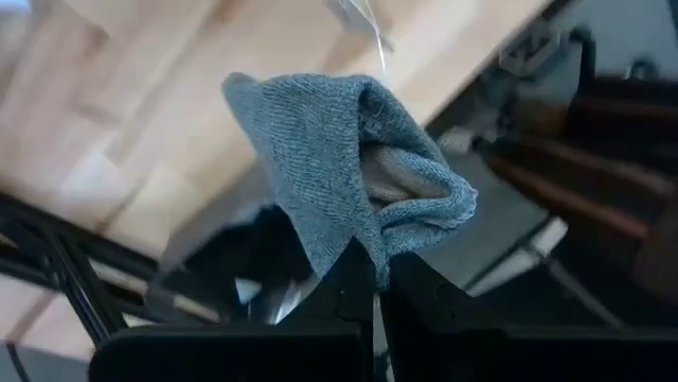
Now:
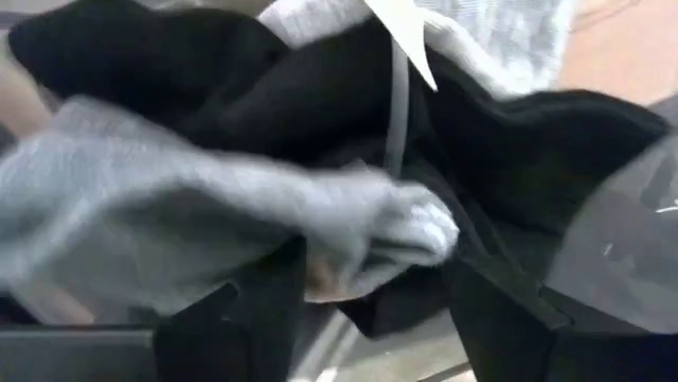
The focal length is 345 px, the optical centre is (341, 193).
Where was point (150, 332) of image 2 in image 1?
on the gripper
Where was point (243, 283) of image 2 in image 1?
on the gripper
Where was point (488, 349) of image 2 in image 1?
on the gripper
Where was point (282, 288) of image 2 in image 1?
on the gripper
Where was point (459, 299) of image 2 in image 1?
on the gripper
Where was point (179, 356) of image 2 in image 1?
on the gripper
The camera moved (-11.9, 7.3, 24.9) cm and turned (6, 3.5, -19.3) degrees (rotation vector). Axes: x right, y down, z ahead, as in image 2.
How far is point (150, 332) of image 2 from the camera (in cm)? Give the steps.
Match in image 1: it moves with the camera, so can't triangulate
Depth ≈ 3.4 cm
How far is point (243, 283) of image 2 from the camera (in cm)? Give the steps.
Match in image 1: it moves with the camera, so can't triangulate
Depth ≈ 7.0 cm
